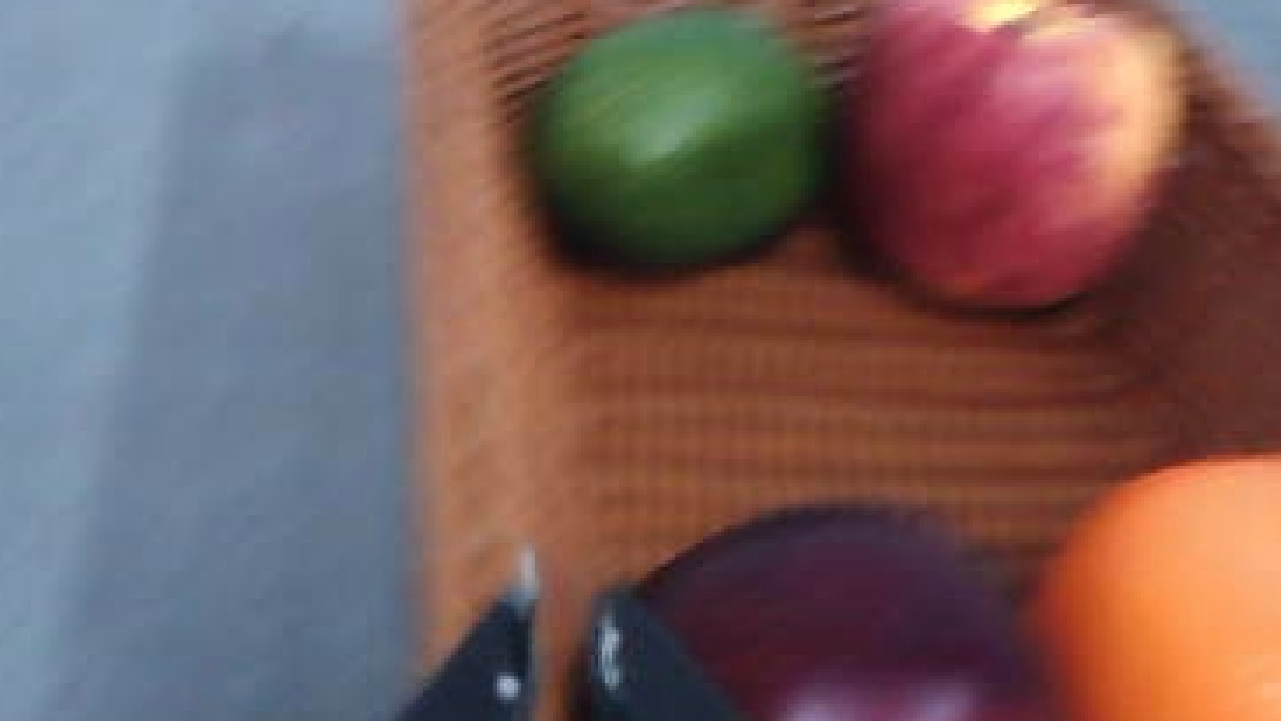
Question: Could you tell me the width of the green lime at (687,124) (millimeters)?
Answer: 69 mm

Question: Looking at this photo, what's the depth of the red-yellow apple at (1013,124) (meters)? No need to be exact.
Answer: 0.34 m

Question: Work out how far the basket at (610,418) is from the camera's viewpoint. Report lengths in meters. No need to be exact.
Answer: 0.33 m

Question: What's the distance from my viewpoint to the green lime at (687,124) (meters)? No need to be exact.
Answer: 0.34 m

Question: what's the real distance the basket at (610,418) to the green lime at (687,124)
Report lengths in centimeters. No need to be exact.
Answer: 7 cm

